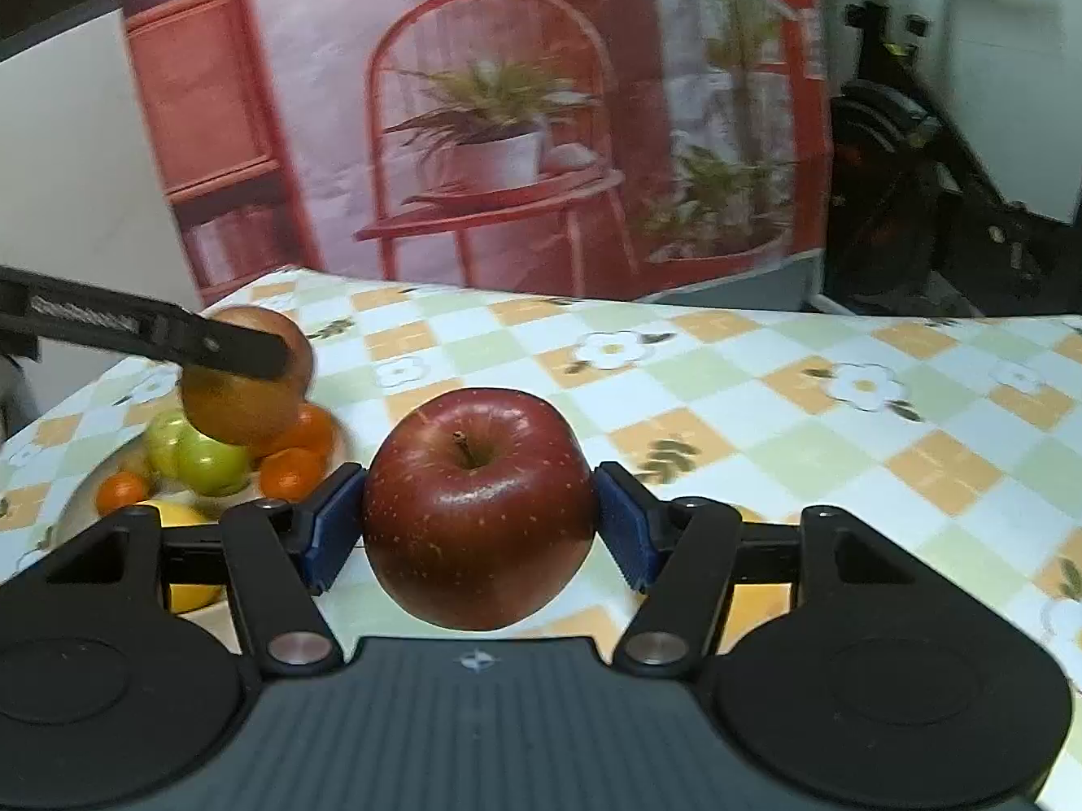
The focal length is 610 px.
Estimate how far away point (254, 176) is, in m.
0.850
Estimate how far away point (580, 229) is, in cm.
102.5
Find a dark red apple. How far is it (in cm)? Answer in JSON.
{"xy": [479, 512], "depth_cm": 11.1}
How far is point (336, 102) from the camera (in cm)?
84.5
